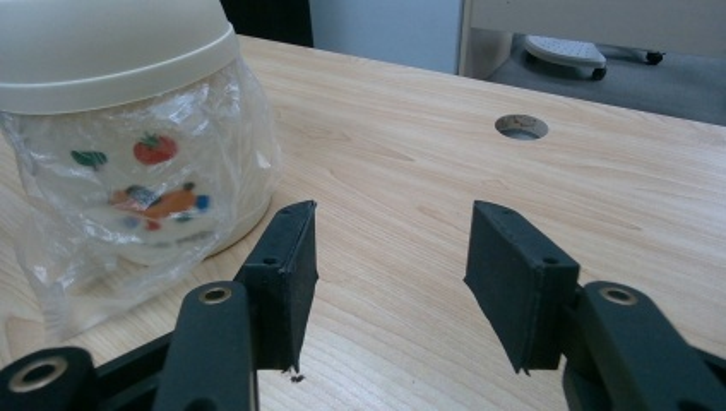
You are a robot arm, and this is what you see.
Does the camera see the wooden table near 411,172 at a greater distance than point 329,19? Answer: No
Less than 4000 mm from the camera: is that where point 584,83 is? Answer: Yes
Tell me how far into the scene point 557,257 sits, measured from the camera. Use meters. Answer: 0.073
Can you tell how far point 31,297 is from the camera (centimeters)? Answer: 25.2
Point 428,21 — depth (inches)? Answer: 59.3
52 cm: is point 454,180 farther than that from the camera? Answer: No
